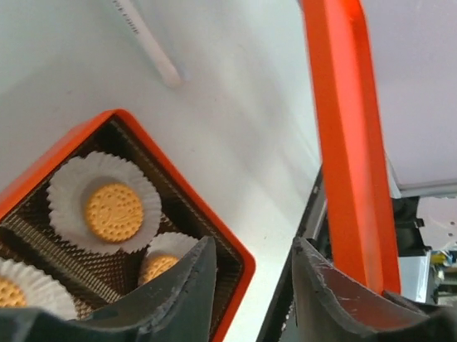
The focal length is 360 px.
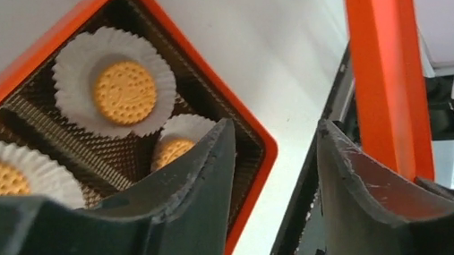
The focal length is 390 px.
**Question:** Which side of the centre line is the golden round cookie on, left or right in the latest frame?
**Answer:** left

